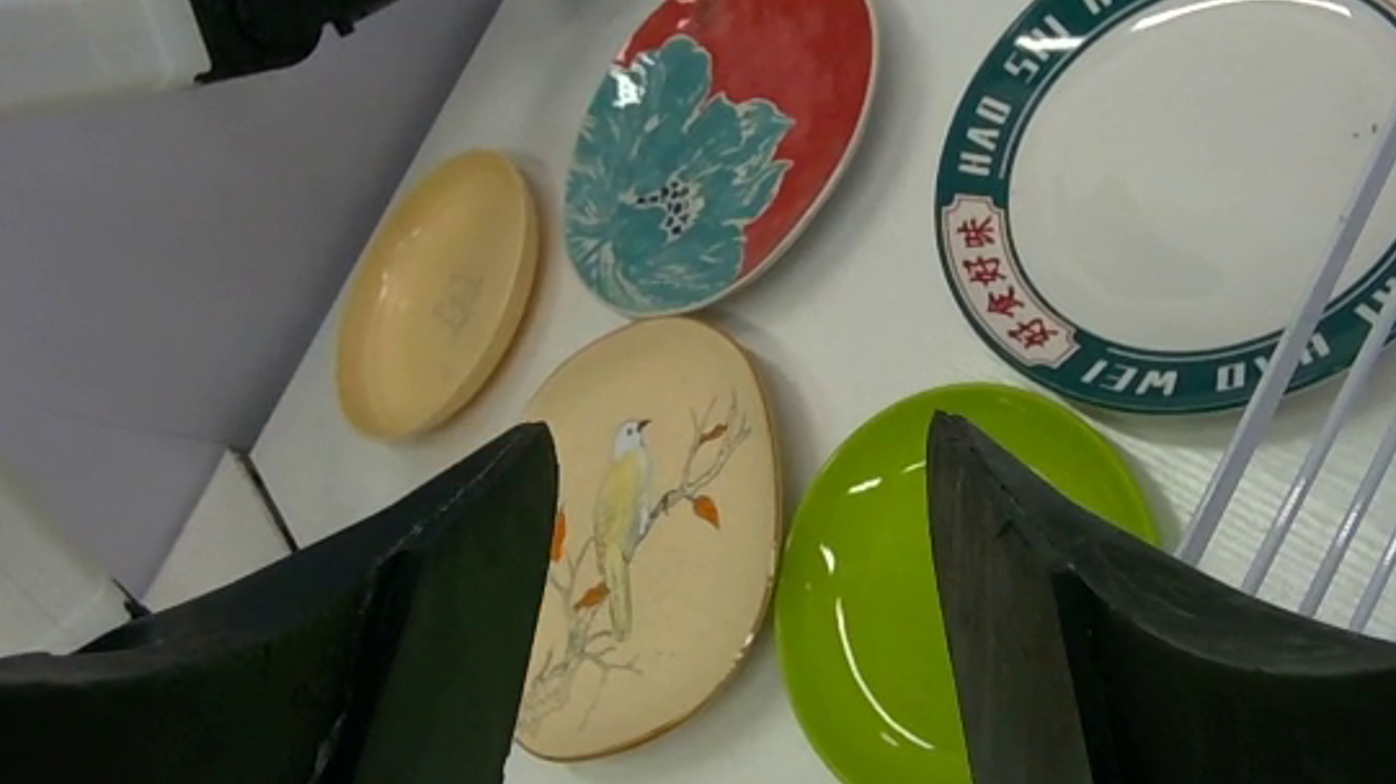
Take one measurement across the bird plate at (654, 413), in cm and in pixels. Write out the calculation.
Actual size ≈ 18.7 cm
Opposite edges: (645, 741), (659, 321)
Size in pixels = √((659 − 645)² + (741 − 321)²) = 420 px
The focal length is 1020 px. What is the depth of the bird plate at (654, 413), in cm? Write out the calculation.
Depth = focal length × actual size ÷ size in pixels = 1020 × 18.7 ÷ 420 = 45.4 cm
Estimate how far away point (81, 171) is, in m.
0.684
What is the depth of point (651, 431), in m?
0.491
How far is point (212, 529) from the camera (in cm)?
77.1
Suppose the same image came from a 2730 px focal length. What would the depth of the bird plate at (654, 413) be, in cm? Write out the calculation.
Depth = focal length × actual size ÷ size in pixels = 2730 × 18.7 ÷ 420 = 121.5 cm
